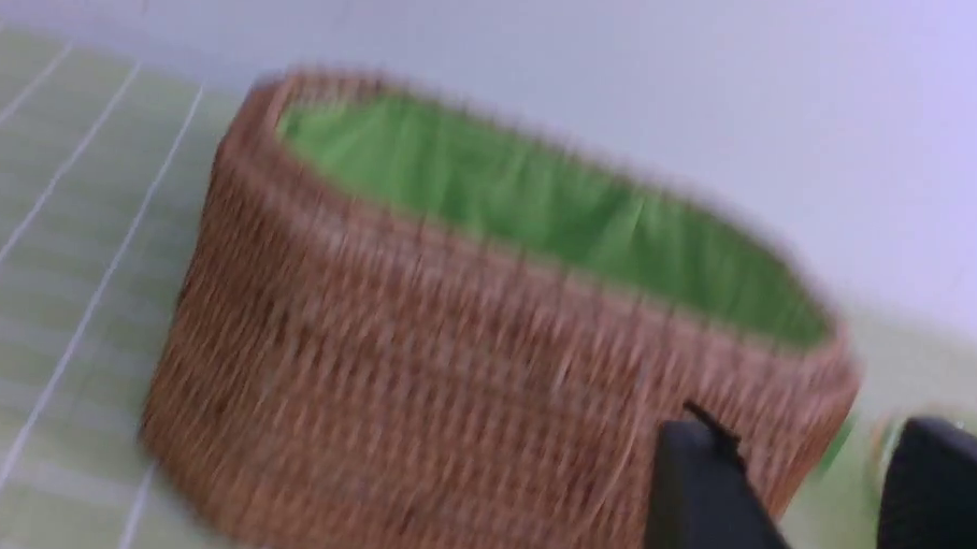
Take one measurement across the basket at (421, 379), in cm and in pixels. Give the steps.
Real size ≈ 25.5 cm
Edge pixels: (188, 273), (819, 458)
Size in the image = sqrt((819 - 188)^2 + (458 - 273)^2) = 658 px
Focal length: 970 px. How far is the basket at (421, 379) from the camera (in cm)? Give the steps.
Distance from the camera = focal length * real size / size in the image = 970 * 25.5 / 658 = 37.6 cm
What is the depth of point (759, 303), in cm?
44.5
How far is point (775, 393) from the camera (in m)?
0.350
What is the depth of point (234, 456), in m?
0.352
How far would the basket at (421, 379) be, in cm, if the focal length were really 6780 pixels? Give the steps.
Distance from the camera = focal length * real size / size in the image = 6780 * 25.5 / 658 = 262.8 cm
